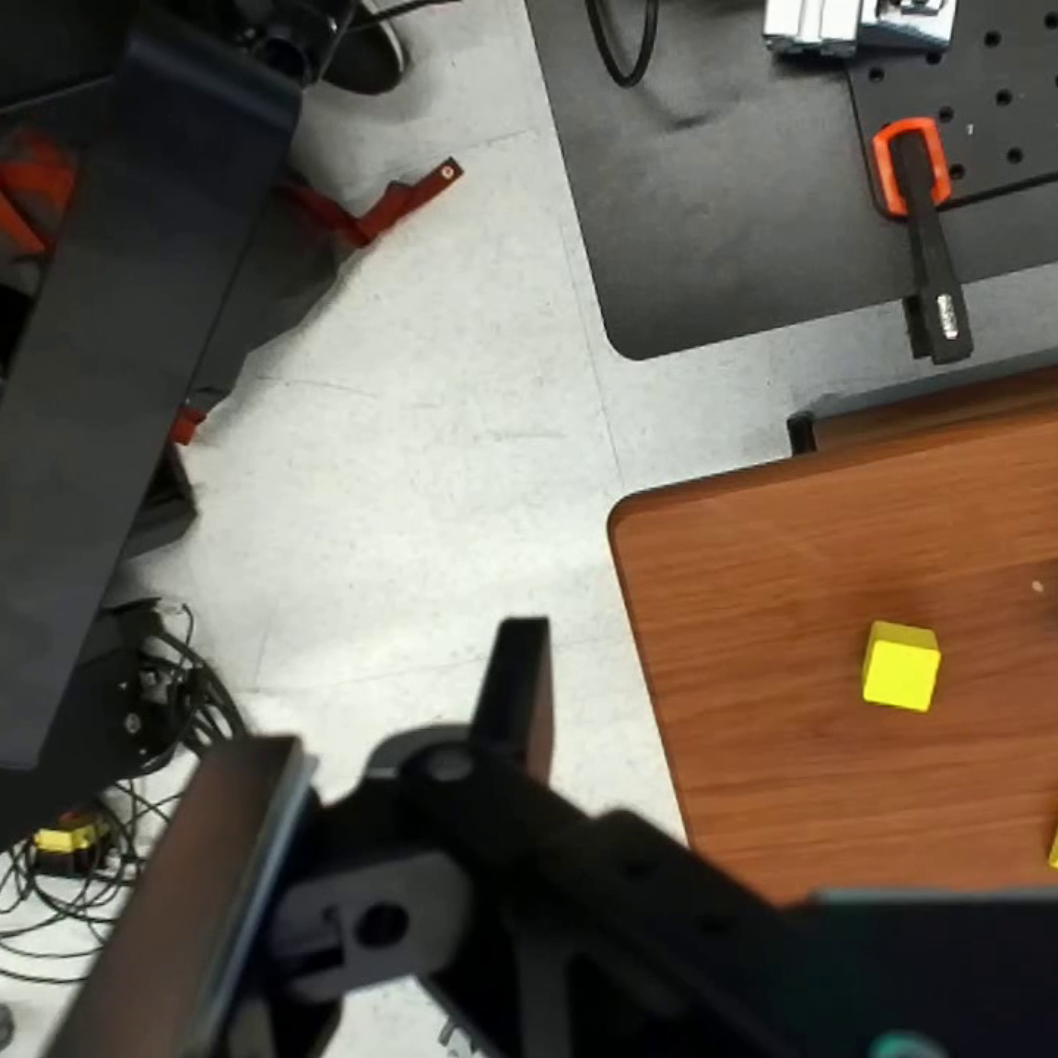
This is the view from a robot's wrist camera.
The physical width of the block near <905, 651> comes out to 0.032 m.
